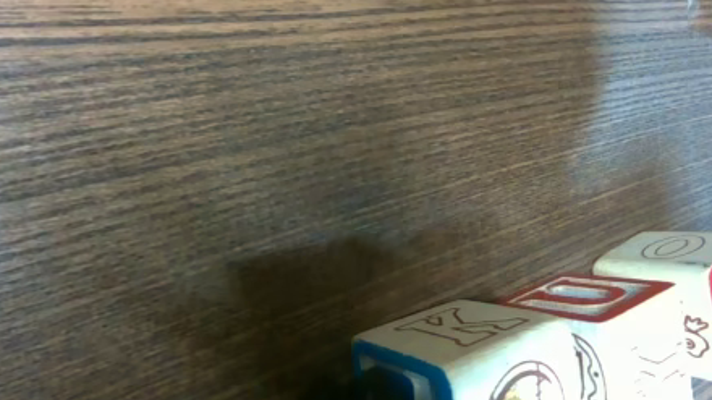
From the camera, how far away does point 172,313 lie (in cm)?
8.8

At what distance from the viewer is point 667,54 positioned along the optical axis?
0.570 feet

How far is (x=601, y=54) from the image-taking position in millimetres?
154

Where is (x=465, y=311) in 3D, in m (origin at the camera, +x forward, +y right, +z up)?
(0.109, 0.023, -0.023)

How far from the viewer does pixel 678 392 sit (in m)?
0.115

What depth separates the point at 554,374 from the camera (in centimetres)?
9.2

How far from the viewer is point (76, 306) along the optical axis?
80mm

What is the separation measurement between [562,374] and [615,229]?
7.7 cm

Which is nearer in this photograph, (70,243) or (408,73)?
(70,243)

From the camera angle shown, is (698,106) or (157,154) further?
(698,106)

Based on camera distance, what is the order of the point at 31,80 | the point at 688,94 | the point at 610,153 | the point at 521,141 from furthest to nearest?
1. the point at 688,94
2. the point at 610,153
3. the point at 521,141
4. the point at 31,80

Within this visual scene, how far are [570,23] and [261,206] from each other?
0.105m

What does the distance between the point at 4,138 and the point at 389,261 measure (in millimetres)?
72

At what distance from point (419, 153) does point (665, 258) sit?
73 millimetres

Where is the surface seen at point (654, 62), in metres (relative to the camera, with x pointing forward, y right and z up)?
(0.169, 0.096, 0.044)

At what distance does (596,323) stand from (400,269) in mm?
40

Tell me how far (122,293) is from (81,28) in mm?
43

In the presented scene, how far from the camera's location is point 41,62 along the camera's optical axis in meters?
0.080

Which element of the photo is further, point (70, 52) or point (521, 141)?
point (521, 141)

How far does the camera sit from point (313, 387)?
3.21 inches

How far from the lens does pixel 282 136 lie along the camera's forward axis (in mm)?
100

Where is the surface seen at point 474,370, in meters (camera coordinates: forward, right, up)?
(0.084, 0.019, -0.027)

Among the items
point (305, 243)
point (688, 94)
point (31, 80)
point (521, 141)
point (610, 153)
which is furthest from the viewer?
point (688, 94)
